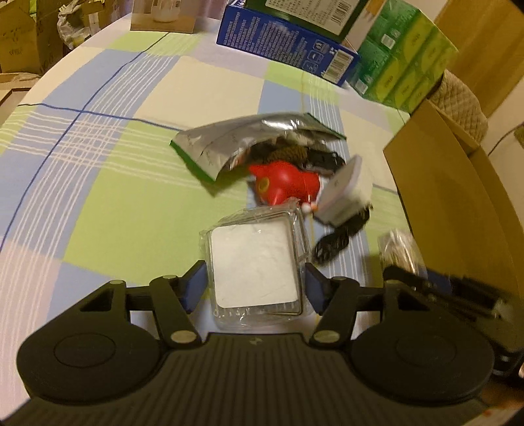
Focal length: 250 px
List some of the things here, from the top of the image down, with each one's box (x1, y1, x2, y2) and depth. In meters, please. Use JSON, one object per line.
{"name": "blue box", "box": [217, 0, 359, 86], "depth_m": 0.385}
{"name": "green tissue pack", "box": [348, 0, 457, 112], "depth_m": 0.382}
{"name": "brown cardboard box", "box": [131, 0, 201, 34], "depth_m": 0.336}
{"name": "clear plastic wrapper", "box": [172, 112, 346, 180], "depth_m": 0.214}
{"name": "white plastic box", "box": [315, 155, 373, 227], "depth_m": 0.209}
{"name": "red toy figurine", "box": [249, 161, 320, 206], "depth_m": 0.213}
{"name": "clear plastic wrapper", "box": [201, 199, 312, 330], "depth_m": 0.134}
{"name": "black cable bundle", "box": [313, 204, 372, 265], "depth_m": 0.219}
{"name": "clear plastic wrapper", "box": [378, 229, 427, 278], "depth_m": 0.193}

